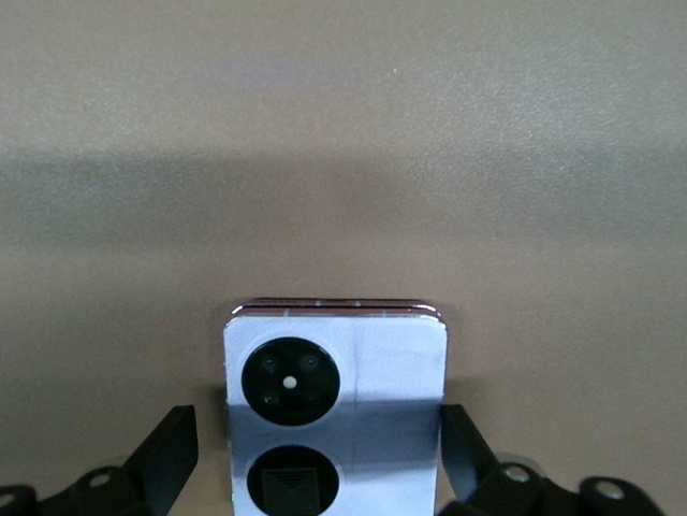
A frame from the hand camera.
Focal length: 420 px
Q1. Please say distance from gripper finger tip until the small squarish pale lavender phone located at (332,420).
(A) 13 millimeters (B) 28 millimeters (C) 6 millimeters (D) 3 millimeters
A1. (B) 28 millimeters

